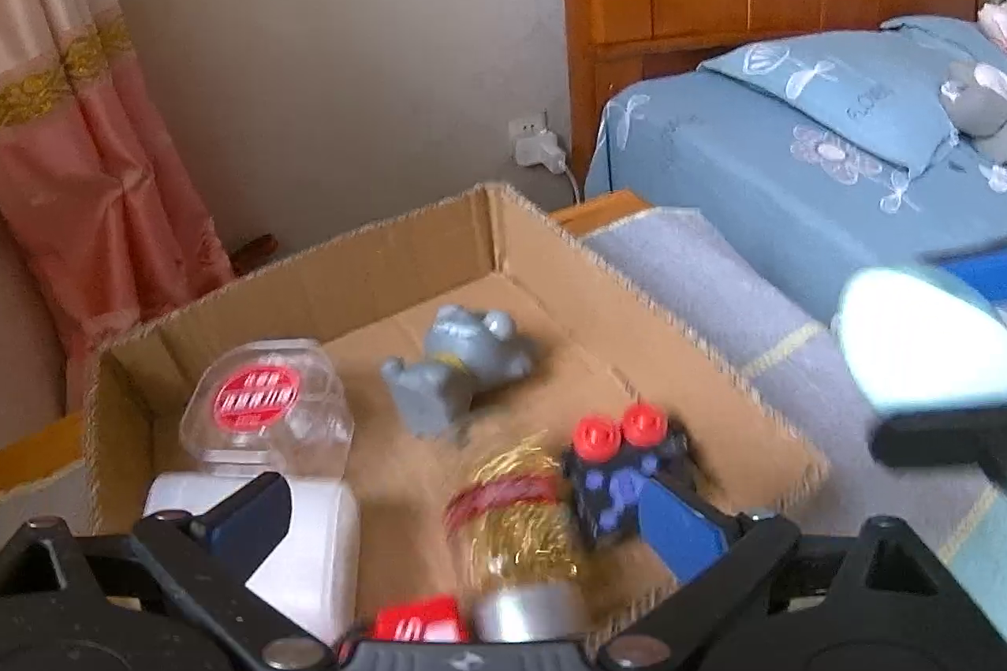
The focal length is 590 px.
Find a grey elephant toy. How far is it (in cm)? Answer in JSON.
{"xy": [474, 354], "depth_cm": 26.8}
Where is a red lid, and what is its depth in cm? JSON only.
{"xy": [597, 436], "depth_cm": 22.7}
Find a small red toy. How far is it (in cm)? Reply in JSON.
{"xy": [434, 620], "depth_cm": 18.4}
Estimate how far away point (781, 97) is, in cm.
78.4
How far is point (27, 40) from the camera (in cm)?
39.4
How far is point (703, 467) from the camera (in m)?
0.234
